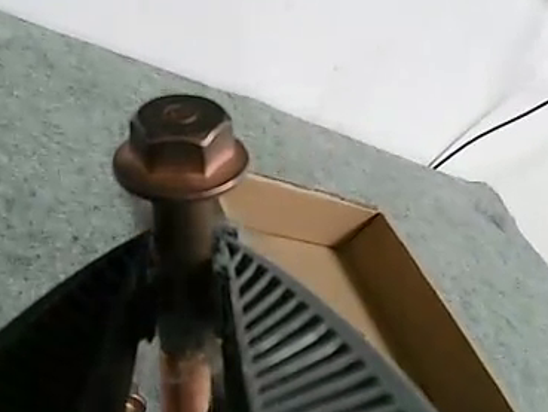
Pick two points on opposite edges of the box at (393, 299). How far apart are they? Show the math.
Real size ≈ 18.2 cm
Endpoints: (255, 176), (510, 404)
Size in pixels = √((510 − 255)² + (404 − 176)²) = 342 px
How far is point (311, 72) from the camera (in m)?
0.596
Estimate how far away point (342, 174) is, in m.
0.577
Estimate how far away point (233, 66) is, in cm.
56.4
